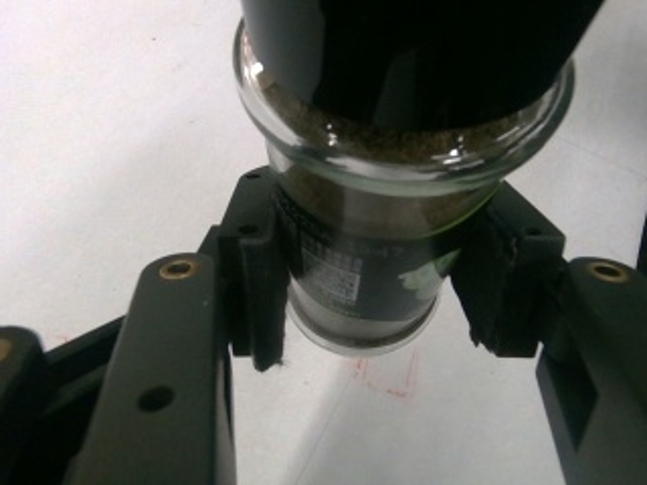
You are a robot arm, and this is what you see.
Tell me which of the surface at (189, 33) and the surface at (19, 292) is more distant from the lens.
the surface at (189, 33)
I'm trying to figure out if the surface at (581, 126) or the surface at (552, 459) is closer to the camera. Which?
the surface at (552, 459)
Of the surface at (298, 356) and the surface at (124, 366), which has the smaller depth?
the surface at (124, 366)
